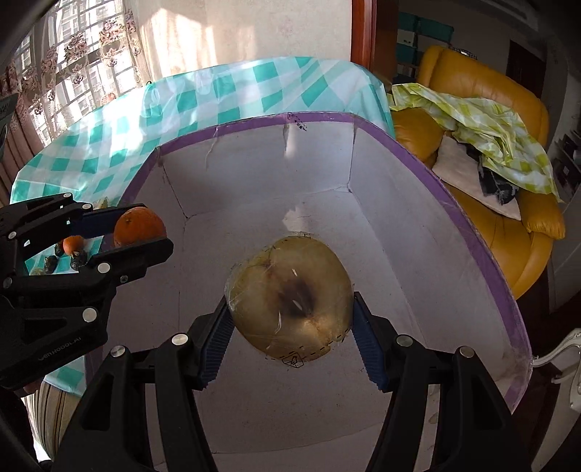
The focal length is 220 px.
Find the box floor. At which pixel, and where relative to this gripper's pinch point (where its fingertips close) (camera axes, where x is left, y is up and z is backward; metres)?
(381, 254), offset (-0.102, 0.021, -0.113)

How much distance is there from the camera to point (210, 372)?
69mm

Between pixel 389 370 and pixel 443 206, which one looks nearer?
pixel 389 370

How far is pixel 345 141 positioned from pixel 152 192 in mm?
233

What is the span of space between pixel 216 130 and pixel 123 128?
50.8cm

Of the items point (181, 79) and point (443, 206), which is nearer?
point (443, 206)

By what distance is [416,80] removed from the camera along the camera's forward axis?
858mm

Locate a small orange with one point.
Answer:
[73, 243]

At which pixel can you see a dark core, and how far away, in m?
[288,298], 0.100 m

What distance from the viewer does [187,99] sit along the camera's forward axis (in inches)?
18.14

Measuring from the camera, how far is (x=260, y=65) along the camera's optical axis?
0.439 meters

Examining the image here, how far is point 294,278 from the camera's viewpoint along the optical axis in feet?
0.335

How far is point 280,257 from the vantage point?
0.104 metres

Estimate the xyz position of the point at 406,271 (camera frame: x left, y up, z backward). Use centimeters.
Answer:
(-11.5, -3.1, -20.3)

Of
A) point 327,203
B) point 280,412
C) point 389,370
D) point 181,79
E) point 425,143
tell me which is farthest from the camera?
point 425,143

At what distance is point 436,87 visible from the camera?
771 mm

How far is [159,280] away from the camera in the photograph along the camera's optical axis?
7.67 inches

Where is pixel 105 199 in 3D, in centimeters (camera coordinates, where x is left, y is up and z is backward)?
(34.7, 7.7, -30.5)

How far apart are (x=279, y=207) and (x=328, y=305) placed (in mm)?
208

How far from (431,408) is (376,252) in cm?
18.0
